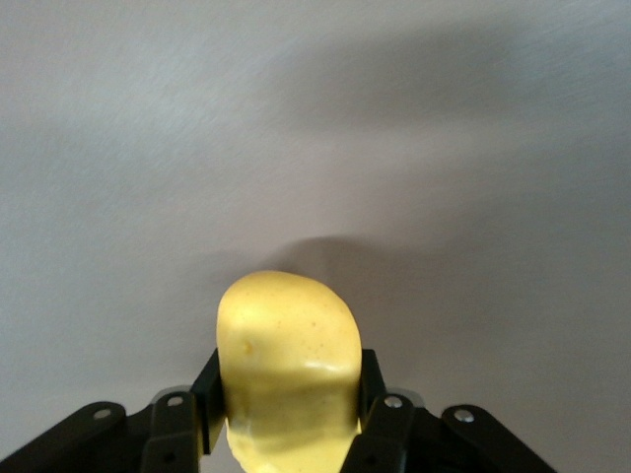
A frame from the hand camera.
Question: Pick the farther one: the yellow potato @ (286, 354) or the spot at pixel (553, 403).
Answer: The spot at pixel (553, 403)

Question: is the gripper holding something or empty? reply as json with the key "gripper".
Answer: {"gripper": "holding something"}

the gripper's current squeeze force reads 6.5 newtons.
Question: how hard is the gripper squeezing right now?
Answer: 6.5 newtons

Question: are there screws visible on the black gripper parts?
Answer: yes, there are a few silvery screws on the black parts.

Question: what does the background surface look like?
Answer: it's a plain, smooth greyish surface with some soft shadows on it.

